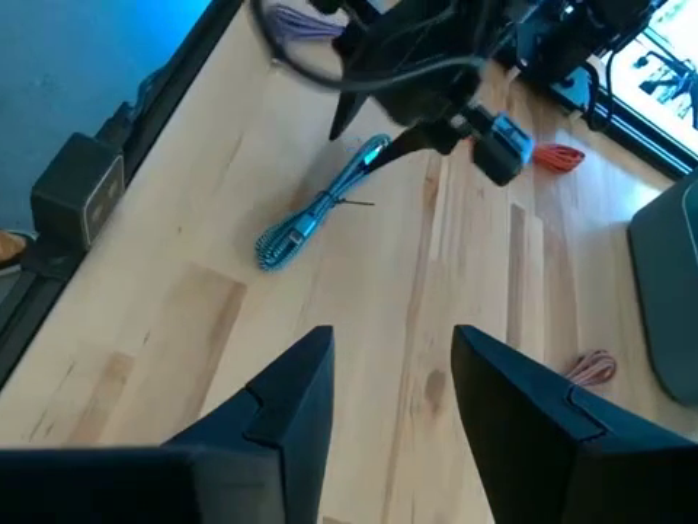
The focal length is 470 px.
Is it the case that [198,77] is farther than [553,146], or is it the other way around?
[553,146]

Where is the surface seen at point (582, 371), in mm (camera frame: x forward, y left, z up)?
(407, -205, -96)

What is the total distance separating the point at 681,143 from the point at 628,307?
378mm

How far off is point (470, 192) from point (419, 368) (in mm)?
194

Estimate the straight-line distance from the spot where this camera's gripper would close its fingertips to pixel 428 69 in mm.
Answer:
170

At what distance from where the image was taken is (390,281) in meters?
0.365

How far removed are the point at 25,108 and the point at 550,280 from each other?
1320 mm

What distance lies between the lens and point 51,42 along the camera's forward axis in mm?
1294

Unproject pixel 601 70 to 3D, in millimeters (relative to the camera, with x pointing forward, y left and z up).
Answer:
(599, -326, 247)

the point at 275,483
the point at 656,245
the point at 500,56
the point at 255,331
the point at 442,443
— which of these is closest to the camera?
the point at 275,483

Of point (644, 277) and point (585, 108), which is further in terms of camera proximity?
point (585, 108)

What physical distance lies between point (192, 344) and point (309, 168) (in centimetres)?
16.8

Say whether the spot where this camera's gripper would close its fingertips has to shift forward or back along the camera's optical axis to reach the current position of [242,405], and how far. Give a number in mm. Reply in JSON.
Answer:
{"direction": "back", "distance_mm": 41}

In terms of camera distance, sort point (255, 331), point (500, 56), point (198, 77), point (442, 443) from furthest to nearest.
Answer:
point (500, 56), point (198, 77), point (442, 443), point (255, 331)

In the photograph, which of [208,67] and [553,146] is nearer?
[208,67]

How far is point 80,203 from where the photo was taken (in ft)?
0.751

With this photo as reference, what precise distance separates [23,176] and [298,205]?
3.552 feet

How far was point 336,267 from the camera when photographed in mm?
347

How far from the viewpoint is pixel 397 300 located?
36.1 cm

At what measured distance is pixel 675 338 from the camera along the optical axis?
1.482ft

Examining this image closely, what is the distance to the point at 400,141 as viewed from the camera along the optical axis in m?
0.347

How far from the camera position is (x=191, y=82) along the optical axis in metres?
0.358

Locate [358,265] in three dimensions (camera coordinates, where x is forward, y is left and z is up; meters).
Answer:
(0.357, -0.007, -0.003)

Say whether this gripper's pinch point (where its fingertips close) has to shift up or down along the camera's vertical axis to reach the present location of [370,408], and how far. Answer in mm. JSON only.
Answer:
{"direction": "down", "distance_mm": 79}

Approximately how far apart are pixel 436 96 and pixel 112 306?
220mm

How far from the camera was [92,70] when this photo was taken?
131.2 cm

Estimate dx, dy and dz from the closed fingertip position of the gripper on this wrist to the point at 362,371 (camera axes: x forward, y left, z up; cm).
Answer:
(21.3, 0.3, -5.7)
